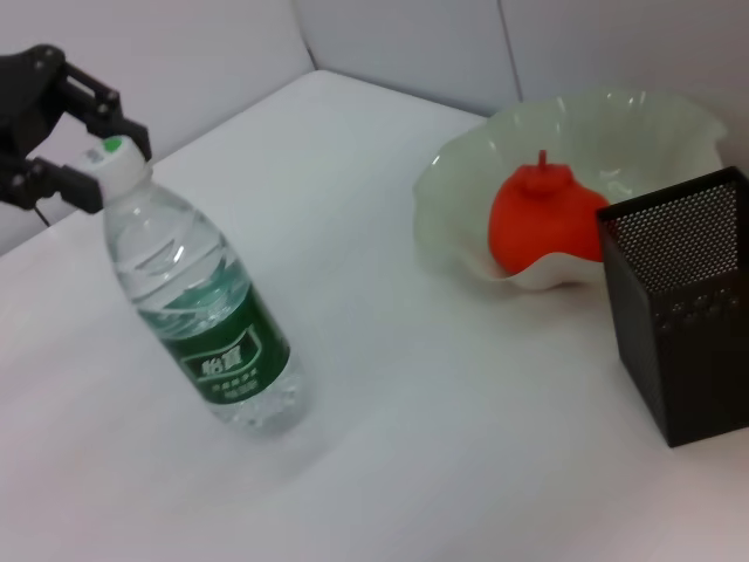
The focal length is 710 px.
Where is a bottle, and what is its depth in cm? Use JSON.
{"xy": [183, 278], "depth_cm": 38.2}
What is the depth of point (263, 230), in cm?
69.2
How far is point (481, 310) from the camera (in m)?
0.50
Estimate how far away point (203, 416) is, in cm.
51.5
